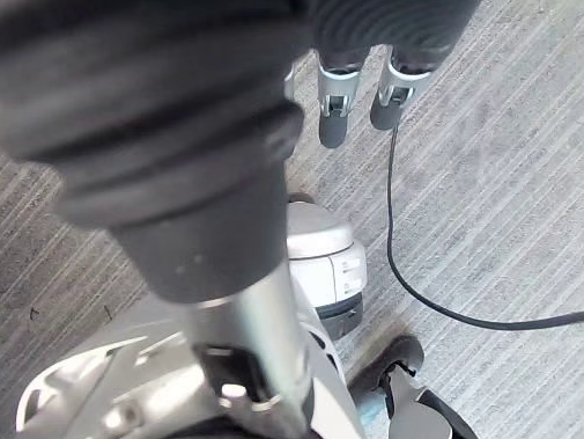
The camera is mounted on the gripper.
the spot at 576,214 observed depth: 64.6cm.
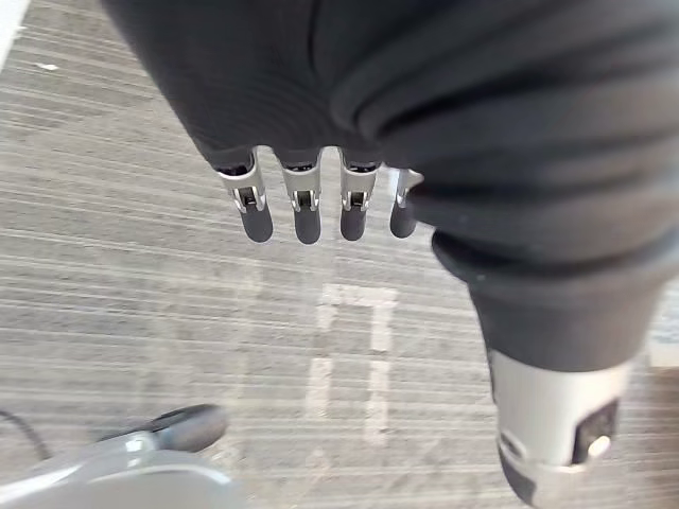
the spot at 132,108 observed depth: 60.9cm.
